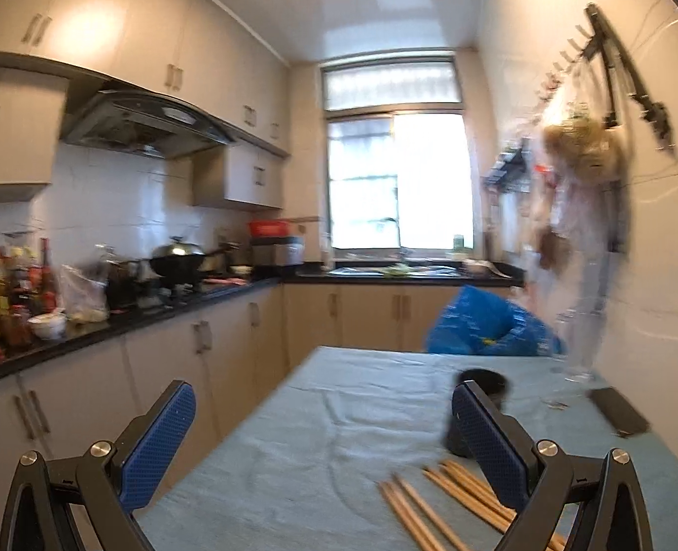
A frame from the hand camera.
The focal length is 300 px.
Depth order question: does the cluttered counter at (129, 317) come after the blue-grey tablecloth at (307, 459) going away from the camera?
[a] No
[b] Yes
b
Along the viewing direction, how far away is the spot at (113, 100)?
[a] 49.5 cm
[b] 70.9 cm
b
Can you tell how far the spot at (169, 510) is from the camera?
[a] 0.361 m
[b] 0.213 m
b
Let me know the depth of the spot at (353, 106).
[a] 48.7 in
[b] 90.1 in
b
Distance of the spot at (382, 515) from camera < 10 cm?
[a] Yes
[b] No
b
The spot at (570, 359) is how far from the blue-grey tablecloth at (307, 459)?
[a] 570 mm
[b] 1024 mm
a
